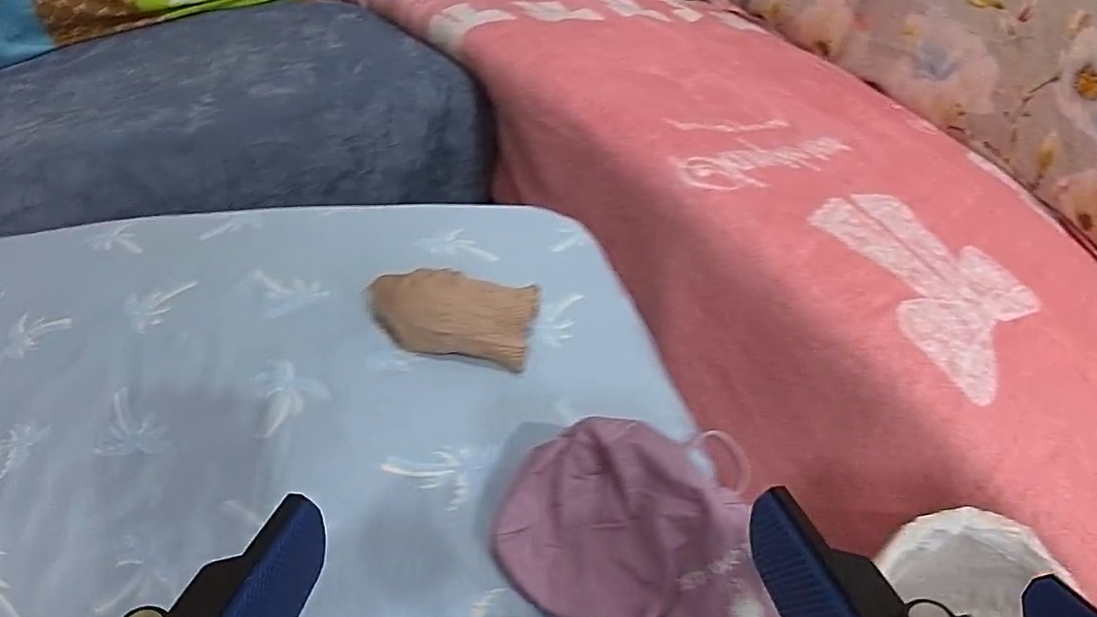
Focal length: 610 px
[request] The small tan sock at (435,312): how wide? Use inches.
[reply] 1.9 inches.
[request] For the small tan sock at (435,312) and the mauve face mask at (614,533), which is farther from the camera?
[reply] The small tan sock.
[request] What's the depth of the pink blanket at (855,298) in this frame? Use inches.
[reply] 15.6 inches.
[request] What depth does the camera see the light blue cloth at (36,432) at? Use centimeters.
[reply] 24.3 centimeters.
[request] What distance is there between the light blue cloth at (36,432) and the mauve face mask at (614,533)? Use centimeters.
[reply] 31.3 centimeters.
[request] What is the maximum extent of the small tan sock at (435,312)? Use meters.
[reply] 0.092 meters.
